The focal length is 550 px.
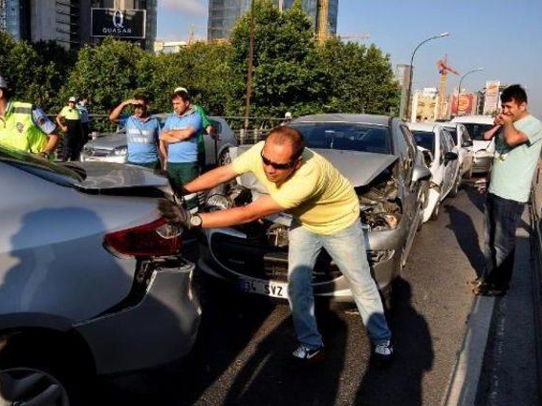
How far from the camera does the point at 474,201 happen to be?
35.8 ft

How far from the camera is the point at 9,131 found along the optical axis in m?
4.27

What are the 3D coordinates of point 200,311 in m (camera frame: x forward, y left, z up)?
(2.82, 0.37, -0.56)

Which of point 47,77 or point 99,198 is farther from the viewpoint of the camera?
point 47,77

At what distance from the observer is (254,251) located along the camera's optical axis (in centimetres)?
418

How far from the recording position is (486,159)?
14.8 meters

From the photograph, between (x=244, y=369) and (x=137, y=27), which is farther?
(x=137, y=27)

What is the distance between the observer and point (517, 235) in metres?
7.86

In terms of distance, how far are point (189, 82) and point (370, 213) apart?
43.3 metres

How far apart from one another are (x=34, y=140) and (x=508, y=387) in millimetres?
3876

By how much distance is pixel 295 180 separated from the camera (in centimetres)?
302

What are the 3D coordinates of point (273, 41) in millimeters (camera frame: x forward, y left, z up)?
(30828, -161, 9105)

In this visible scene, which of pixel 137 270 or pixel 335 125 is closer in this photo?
pixel 137 270

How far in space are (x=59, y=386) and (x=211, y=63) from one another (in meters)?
56.0

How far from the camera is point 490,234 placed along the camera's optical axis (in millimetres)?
5158

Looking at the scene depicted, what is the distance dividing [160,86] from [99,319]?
32785mm

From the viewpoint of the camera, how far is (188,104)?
20.5 feet

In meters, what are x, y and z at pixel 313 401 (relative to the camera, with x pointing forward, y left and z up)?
(3.13, -0.24, -1.14)

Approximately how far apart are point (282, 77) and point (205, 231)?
2734 centimetres

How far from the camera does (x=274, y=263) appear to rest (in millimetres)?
4121

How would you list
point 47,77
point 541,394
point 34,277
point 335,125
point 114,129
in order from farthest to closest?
point 47,77 > point 114,129 > point 335,125 > point 541,394 > point 34,277

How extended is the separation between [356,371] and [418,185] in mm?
3140

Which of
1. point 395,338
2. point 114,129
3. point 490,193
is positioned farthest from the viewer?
point 114,129
